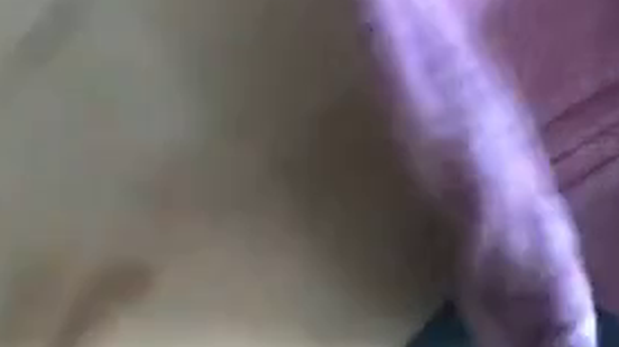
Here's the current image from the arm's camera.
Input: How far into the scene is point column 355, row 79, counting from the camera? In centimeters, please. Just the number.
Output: 9
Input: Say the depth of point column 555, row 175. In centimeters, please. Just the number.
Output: 11
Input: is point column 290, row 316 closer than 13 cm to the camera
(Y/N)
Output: Y
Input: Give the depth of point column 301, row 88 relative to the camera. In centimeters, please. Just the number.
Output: 9
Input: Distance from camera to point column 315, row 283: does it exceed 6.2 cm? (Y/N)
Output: Y
